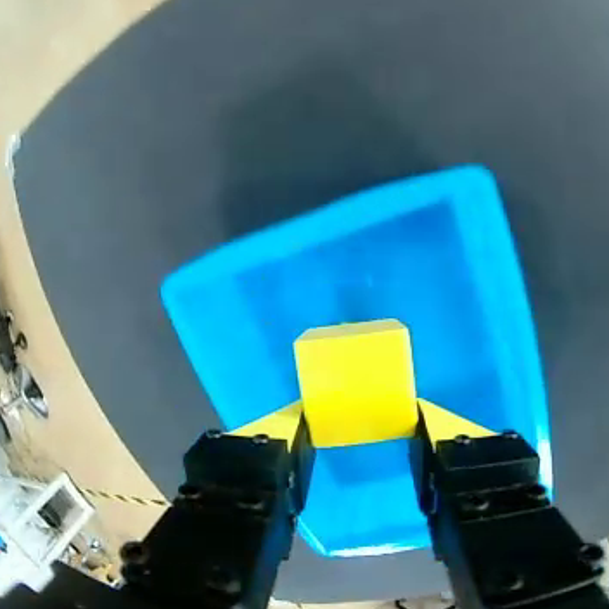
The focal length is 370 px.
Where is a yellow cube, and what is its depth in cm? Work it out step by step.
Pixel: (357, 388)
Edge pixels: (301, 390), (412, 375)
Span in pixels = √((412 − 301)² + (390 − 375)²) = 112 px
Physical span ≈ 3.3 cm
Distance from the camera = focal length × physical span / span in pixels = 370 × 3.3 / 112 = 10.9 cm
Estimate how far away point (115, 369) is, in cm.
26.8
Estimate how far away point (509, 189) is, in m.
0.211
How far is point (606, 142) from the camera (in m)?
0.197
